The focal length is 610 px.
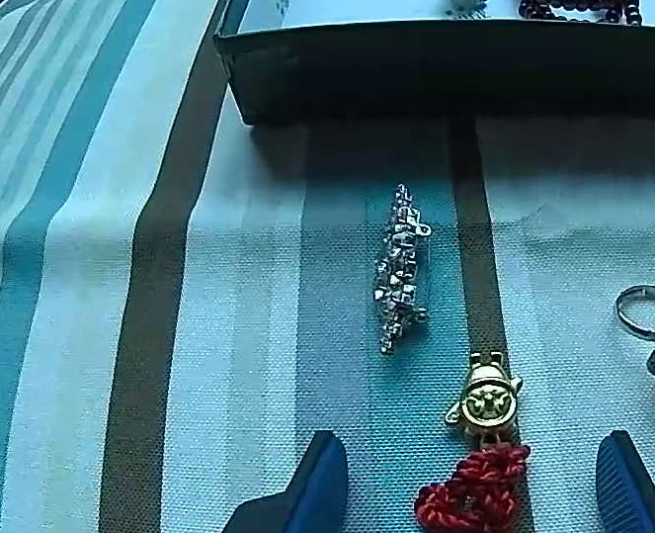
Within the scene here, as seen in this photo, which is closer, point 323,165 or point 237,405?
point 237,405

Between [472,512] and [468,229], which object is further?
[468,229]

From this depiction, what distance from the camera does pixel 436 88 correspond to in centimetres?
17.0

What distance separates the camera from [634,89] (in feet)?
0.517

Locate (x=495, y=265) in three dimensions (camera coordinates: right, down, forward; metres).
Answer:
(0.041, 0.000, 0.147)

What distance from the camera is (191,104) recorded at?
0.205 m

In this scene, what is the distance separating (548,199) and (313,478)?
97mm

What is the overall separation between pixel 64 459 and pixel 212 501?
4.4cm

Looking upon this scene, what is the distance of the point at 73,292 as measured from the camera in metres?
0.168

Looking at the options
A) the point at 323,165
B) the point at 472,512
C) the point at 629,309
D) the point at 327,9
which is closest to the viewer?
the point at 472,512

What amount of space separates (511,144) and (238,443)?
0.110 metres

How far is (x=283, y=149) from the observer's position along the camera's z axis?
18.2 cm

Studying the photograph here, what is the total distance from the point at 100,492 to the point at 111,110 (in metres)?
0.138

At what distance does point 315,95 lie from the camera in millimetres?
177

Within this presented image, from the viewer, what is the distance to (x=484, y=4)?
210mm

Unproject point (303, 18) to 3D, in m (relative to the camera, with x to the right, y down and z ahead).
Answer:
(-0.013, -0.094, 0.220)

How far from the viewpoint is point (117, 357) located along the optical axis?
15.3 centimetres

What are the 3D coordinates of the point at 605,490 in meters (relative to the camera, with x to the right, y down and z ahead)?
(0.053, 0.044, 0.105)

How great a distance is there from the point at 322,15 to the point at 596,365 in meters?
0.163

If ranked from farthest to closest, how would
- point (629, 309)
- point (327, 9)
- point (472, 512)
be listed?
1. point (327, 9)
2. point (629, 309)
3. point (472, 512)

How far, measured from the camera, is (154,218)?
17.6 cm

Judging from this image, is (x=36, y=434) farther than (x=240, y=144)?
No

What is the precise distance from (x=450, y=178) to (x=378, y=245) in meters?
0.029
